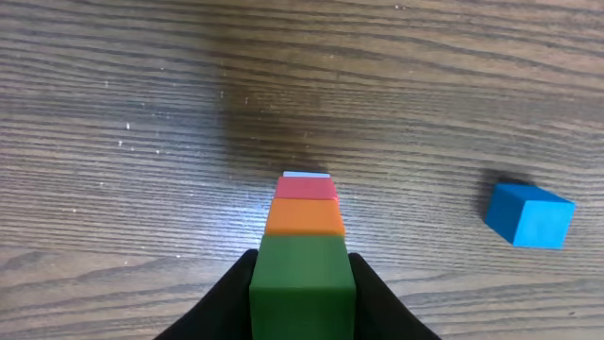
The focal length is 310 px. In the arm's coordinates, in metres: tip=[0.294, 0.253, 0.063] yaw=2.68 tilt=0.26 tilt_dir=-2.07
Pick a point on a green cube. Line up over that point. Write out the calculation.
Green cube: pixel (302, 295)
Where the gripper would land: (301, 268)
Offset right in the picture ≈ 0.000 m
Offset up in the picture ≈ 0.008 m (measured parallel to the ground, though from here the point appears below the landing spot)
Picture right, in the arm's axes = (cos(yaw), sin(yaw)) = (cos(2.68), sin(2.68)) = (-0.895, 0.445)
Picture up, in the arm's axes = (-sin(yaw), cos(yaw)) = (-0.445, -0.895)
Move = offset right · picture right + offset up · picture up = 0.000 · (-0.895, 0.445) + 0.008 · (-0.445, -0.895) = (-0.004, -0.007) m
Goal = tip + move = (0.294, 0.253) + (-0.004, -0.007) = (0.290, 0.246) m
Distance to move = √((-0.004)² + (-0.007)²) = 0.008 m
Already lined up (within 0.02 m)? 0.008 < 0.02, so yes
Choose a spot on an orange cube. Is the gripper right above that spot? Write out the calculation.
Orange cube: pixel (306, 217)
Where the gripper would land: (301, 268)
Offset right in the picture ≈ 0.001 m
Offset up in the picture ≈ 0.013 m
Picture right, in the arm's axes = (cos(yaw), sin(yaw)) = (cos(2.68), sin(2.68)) = (-0.895, 0.445)
Picture up, in the arm's axes = (-sin(yaw), cos(yaw)) = (-0.445, -0.895)
Move = offset right · picture right + offset up · picture up = 0.001 · (-0.895, 0.445) + 0.013 · (-0.445, -0.895) = (-0.007, -0.011) m
Goal = tip + move = (0.294, 0.253) + (-0.007, -0.011) = (0.287, 0.242) m
Distance to move = √((-0.007)² + (-0.011)²) = 0.013 m
Lined up (within 0.02 m)? 0.013 < 0.02, so yes
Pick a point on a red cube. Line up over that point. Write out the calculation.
Red cube: pixel (306, 187)
Where the gripper would land: (301, 268)
Offset right in the picture ≈ 0.002 m
Offset up in the picture ≈ 0.017 m
Picture right, in the arm's axes = (cos(yaw), sin(yaw)) = (cos(2.68), sin(2.68)) = (-0.895, 0.445)
Picture up, in the arm's axes = (-sin(yaw), cos(yaw)) = (-0.445, -0.895)
Move = offset right · picture right + offset up · picture up = 0.002 · (-0.895, 0.445) + 0.017 · (-0.445, -0.895) = (-0.009, -0.014) m
Goal = tip + move = (0.294, 0.253) + (-0.009, -0.014) = (0.285, 0.239) m
Distance to move = √((-0.009)² + (-0.014)²) = 0.017 m
Already lined up (within 0.02 m)? 0.017 < 0.02, so yes
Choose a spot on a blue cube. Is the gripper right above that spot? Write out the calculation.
Blue cube: pixel (530, 214)
Where the gripper would land: (301, 268)
Offset right in the picture ≈ 0.115 m
Offset up in the picture ≈ -0.002 m
Picture right, in the arm's axes = (cos(yaw), sin(yaw)) = (cos(2.68), sin(2.68)) = (-0.895, 0.445)
Picture up, in the arm's axes = (-sin(yaw), cos(yaw)) = (-0.445, -0.895)
Move = offset right · picture right + offset up · picture up = 0.115 · (-0.895, 0.445) + (-0.002) · (-0.445, -0.895) = (-0.102, 0.053) m
Goal = tip + move = (0.294, 0.253) + (-0.102, 0.053) = (0.192, 0.306) m
Distance to move = √((-0.102)² + 0.053²) = 0.115 m
Lined up (within 0.02 m)? 0.115 ≥ 0.02, so no
